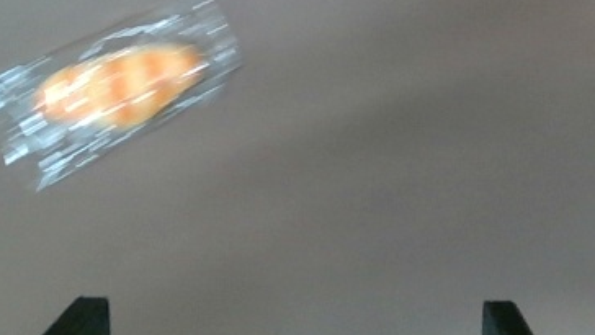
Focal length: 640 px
<question>How far is the wrapped roll at (113, 87) beyond where the jaws currently end, along the gripper axis?</question>
<answer>0.347 m.</answer>
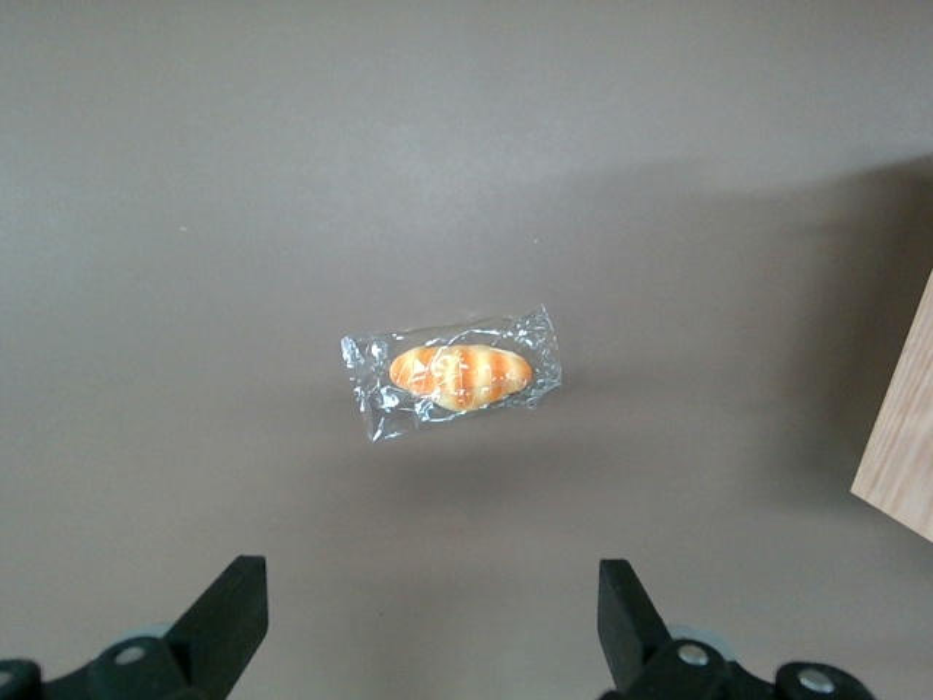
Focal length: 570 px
<question>How far is the bread roll at (454, 375) beyond where the jaws currently end, along the gripper axis?</question>
<answer>0.367 m.</answer>
